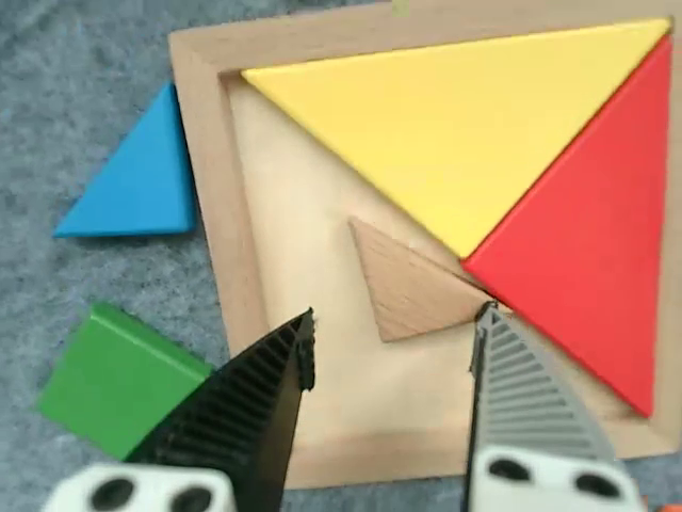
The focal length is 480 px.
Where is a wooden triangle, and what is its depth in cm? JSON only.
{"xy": [409, 287], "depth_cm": 12.2}
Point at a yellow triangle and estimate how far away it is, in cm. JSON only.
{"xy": [459, 116], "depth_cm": 11.0}
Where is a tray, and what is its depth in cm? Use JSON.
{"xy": [319, 42], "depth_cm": 10.7}
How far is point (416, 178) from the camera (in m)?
0.114
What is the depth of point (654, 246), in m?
0.117
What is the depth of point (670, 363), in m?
0.125
